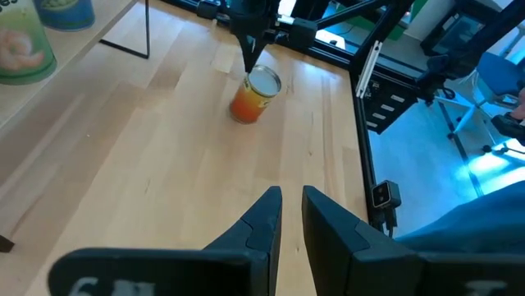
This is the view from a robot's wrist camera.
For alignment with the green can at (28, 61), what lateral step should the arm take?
0.248 meters left to line up with the green can at (28, 61).

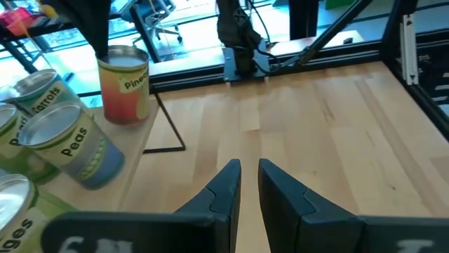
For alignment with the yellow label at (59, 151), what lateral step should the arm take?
0.191 meters left to line up with the yellow label at (59, 151).

